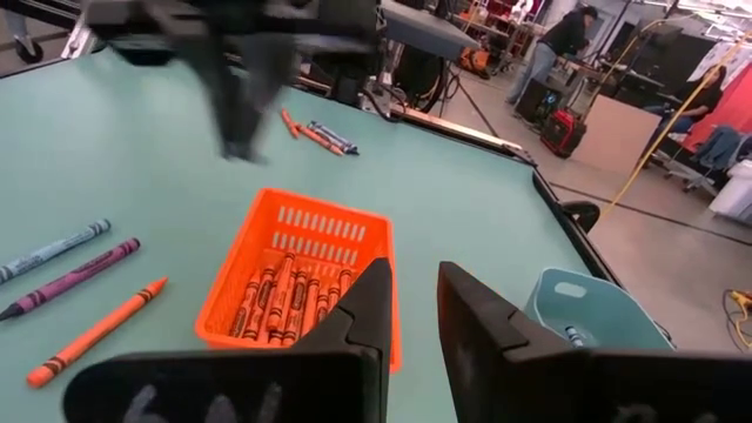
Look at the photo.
Q1. how much do we shift the wrist sideways to center the fingers on the orange tray seen at (337, 236)
Give it in centimeters. No need to be exact.
A1. Left: 5 cm

Q2. How far to go forward till I'm level with the teal crayon seen at (21, 264) (centimeters)? No need to be exact.
A2. 12 cm

Q3. Where does the purple crayon seen at (32, 300) sit relative to the end effector, in its frame, along all three axes (centimeters)? No need to be exact.
A3. Left: 22 cm, down: 7 cm, forward: 10 cm

Q4. displacement to the orange crayon seen at (45, 371), fingertip origin, gripper axes
Give it in centimeters. No need to be exact.
A4. Left: 19 cm, down: 9 cm, forward: 6 cm

